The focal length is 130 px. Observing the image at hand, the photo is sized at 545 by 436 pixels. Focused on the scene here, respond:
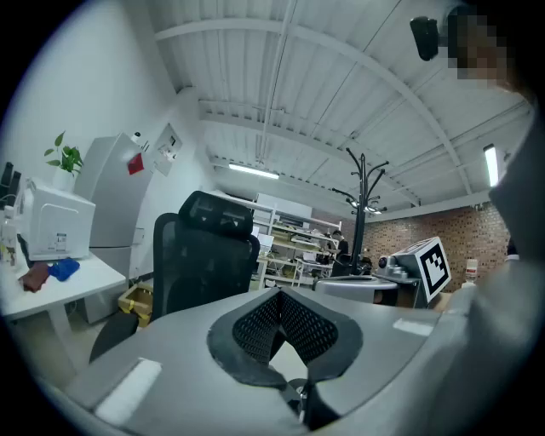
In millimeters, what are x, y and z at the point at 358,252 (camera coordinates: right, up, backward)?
(437, -173, -588)

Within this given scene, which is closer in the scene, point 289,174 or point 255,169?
point 255,169

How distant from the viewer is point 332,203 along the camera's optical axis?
156.85 inches

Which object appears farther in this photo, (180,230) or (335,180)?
(335,180)

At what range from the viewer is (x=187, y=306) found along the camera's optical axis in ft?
1.329

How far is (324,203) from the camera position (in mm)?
3957

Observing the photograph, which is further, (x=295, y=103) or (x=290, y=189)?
(x=290, y=189)

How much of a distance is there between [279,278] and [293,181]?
2.531 metres

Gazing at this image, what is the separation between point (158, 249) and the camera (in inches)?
15.78

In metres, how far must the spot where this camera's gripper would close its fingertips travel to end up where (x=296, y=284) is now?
3.331

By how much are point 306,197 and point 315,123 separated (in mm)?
2420

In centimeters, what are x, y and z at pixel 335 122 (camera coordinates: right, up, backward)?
(86.2, 139.3, -148.2)

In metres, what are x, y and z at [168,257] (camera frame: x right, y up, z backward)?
(-0.428, -0.154, -0.418)

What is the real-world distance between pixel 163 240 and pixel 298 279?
3068 mm

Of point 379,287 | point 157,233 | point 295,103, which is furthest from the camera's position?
point 295,103

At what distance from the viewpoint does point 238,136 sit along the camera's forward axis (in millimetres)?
2233

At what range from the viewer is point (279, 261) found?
2779 millimetres

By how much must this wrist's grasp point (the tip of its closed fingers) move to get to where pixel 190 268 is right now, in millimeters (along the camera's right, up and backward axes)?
(-359, -153, -350)

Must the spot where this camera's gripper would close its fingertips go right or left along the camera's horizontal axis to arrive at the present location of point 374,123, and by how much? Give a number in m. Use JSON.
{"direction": "right", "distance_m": 1.352}

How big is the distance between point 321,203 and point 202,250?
12.914ft

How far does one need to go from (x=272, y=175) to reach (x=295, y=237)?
5.209 feet

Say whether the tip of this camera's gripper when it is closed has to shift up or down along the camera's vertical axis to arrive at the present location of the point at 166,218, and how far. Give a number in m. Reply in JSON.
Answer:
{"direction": "up", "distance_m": 0.057}

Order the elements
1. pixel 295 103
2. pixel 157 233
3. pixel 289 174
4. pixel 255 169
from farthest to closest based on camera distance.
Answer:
pixel 289 174
pixel 255 169
pixel 295 103
pixel 157 233

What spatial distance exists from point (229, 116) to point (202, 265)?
2.323 m

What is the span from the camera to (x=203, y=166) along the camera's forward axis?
103.43 inches

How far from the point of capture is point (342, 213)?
408.4 cm

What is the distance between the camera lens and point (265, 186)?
3.708m
